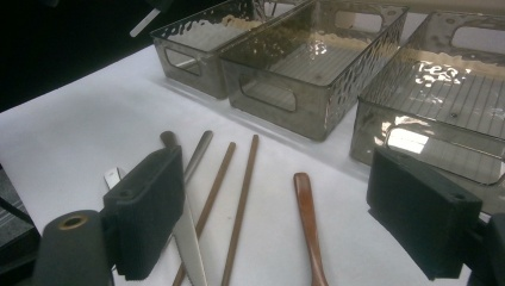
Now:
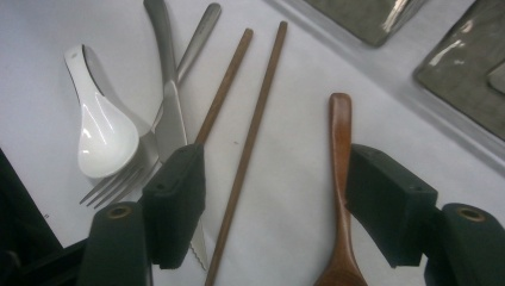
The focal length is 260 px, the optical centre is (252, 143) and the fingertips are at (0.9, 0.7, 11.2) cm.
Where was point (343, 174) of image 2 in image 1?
[311, 226]
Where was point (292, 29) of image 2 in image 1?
[262, 138]
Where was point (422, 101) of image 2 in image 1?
[360, 170]
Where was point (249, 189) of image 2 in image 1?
[242, 250]
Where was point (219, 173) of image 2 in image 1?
[218, 241]
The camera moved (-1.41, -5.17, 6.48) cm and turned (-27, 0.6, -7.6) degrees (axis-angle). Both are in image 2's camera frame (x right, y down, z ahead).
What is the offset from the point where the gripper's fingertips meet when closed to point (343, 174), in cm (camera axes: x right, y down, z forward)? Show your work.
In image 1: (311, 226)
Lens distortion: small
Without the rotation = (311, 226) rotated by (27, -0.6, 7.6) degrees = (303, 107)
Shift in y = 107 − 174 = -67 px
Pixels from centre = 107 − 143 = -36 px
Depth = (focal length × move down − pixels from centre × move ahead) ÷ shift = (260 × (-5.17) − (-36) × 6.48) ÷ (-67) = (-1344.2 − (-233.28)) ÷ (-67) = -1110.92 ÷ (-67) = 16.6 cm
Right of the camera = (x − centre x) × depth ÷ focal length = (343 − 252) × 16.6 ÷ 260 = 5.8 cm
Down from the camera = (y − centre y) × depth ÷ focal length = (174 − 143) × 16.6 ÷ 260 = 2.0 cm
Offset = (right, down, depth) − fingertips = (5.8, 2.0, 16.6) − (0.9, 0.7, 11.2) = (4.9, 1.3, 5.4) cm
Between the fingers? no
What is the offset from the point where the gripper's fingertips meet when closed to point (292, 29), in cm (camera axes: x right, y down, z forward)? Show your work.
In image 1: (262, 138)
Lens distortion: small, but the parallax is too slight for a reliable depth
Depth by eye ≈ 22.0 cm
Right of the camera = (x − centre x) × depth ÷ focal length = (292 − 252) × 22.0 ÷ 260 = 3.4 cm
Down from the camera = (y − centre y) × depth ÷ focal length = (29 − 143) × 22.0 ÷ 260 = -9.6 cm
Offset = (right, down, depth) − fingertips = (3.4, -9.6, 22.0) − (0.9, 0.7, 11.2) = (2.5, -10.3, 10.8) cm
Between the fingers? no
